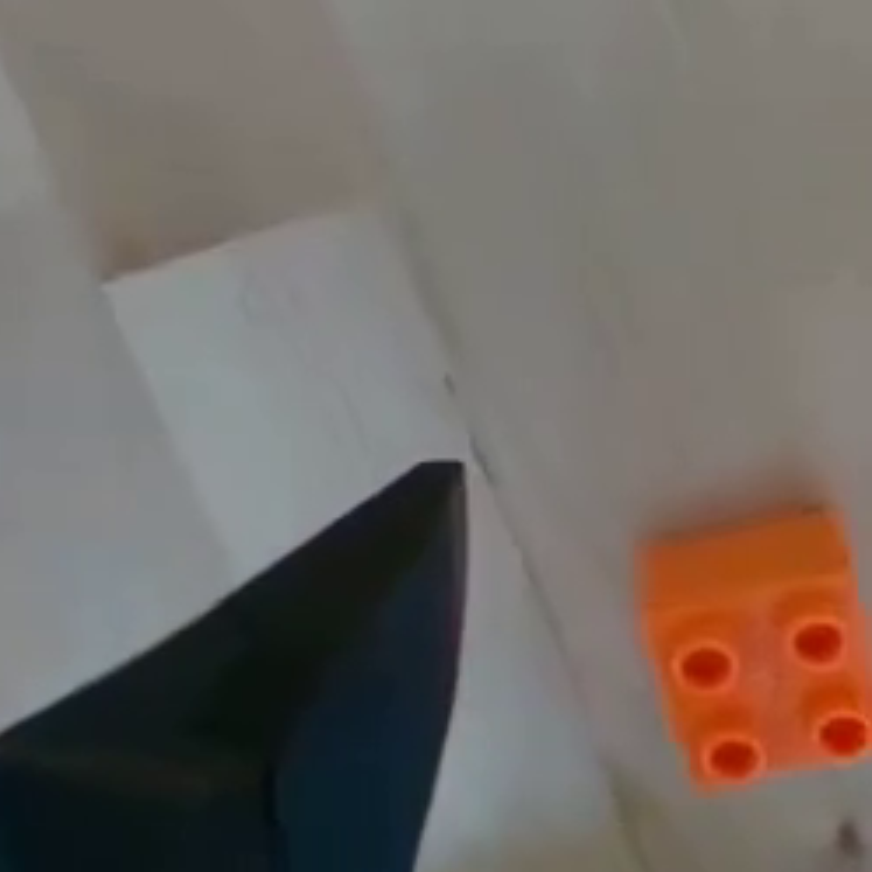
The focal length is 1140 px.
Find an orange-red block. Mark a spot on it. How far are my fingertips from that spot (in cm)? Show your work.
Where the fingertips would meet: at (686, 521), depth ≈ 10.9 cm
Orange-red block: at (754, 618), depth ≈ 17.2 cm
Forward = object depth − fingertip depth = 17.2 − 10.9 = 6.3 cm
Right of the fingertips ≈ 1.6 cm
Down from the fingertips ≈ 2.5 cm
Straight-line distance = √(forward² + right² + down²) = √(6.3² + 1.6² + 2.5²) = 7.0 cm
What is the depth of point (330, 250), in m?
0.17
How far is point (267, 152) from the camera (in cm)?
16.7
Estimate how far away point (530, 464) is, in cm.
18.1
